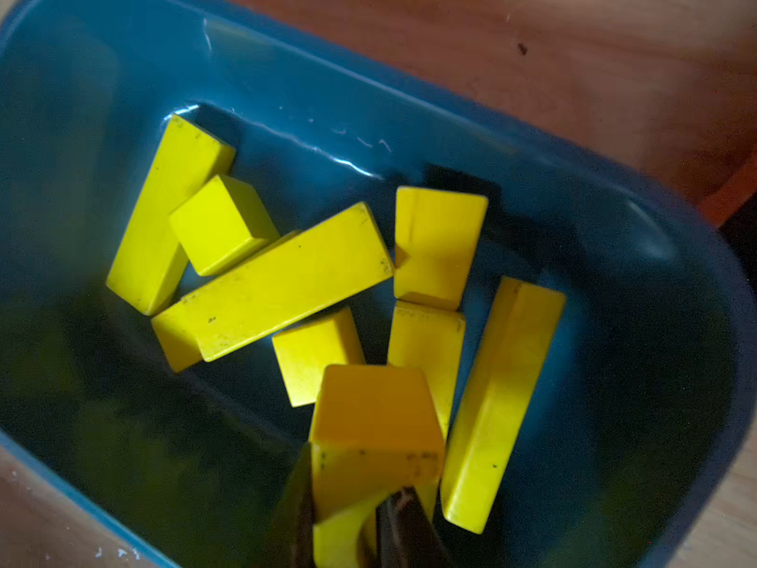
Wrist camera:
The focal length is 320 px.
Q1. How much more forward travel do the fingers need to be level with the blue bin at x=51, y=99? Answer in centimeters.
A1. 8.0 cm

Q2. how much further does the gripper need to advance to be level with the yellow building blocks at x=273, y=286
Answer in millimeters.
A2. 55 mm

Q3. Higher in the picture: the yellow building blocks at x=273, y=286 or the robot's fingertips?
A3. The yellow building blocks at x=273, y=286

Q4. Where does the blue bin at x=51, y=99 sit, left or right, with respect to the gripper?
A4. Left

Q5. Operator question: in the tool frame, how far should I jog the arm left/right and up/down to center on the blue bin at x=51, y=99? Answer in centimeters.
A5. Left: 12.1 cm; up: 9.1 cm

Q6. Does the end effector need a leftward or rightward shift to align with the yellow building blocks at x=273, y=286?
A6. Left

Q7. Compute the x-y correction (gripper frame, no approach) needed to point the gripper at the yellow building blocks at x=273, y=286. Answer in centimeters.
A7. Left: 3.3 cm; up: 2.6 cm

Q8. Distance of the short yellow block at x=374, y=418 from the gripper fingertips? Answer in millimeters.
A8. 30 mm

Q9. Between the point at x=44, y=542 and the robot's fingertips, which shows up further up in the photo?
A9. The robot's fingertips

